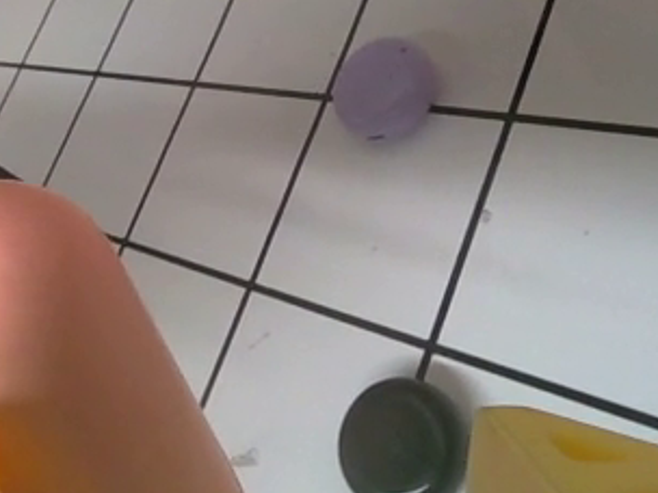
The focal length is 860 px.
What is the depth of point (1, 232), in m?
0.089
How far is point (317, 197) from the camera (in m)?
0.403
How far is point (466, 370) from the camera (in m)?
0.319
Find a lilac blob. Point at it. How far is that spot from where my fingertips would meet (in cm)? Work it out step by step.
Where the fingertips would meet: at (232, 456), depth ≈ 9.3 cm
Lilac blob: at (384, 89), depth ≈ 37.8 cm
Forward = object depth - fingertip depth = 37.8 - 9.3 = 28.5 cm
Right of the fingertips ≈ 7.3 cm
Down from the fingertips ≈ -5.7 cm
Total distance = sqrt(forward^2 + right^2 + down^2) = sqrt(28.5^2 + 7.3^2 + (-5.7)^2) = 30.0 cm
